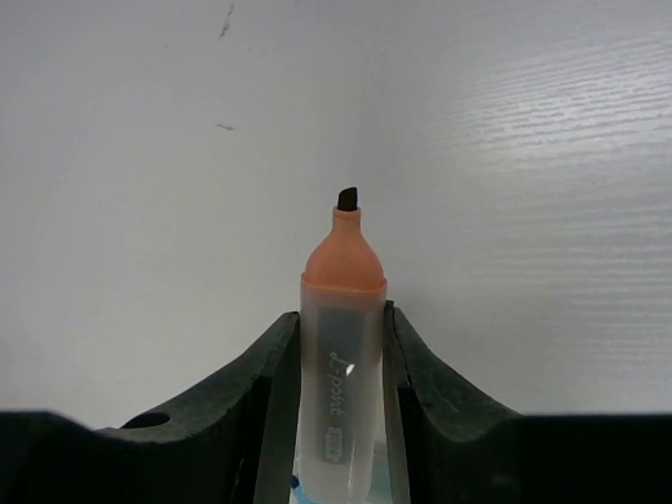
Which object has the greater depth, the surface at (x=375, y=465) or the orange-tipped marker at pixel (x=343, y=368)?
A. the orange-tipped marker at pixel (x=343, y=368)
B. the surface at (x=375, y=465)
B
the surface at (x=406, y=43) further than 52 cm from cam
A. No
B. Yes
A
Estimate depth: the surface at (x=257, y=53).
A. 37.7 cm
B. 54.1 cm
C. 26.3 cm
C
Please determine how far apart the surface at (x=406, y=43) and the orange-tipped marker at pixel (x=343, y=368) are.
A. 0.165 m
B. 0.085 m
A
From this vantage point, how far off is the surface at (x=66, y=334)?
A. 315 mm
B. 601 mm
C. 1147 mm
A
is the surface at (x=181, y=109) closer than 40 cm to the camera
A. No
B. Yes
B
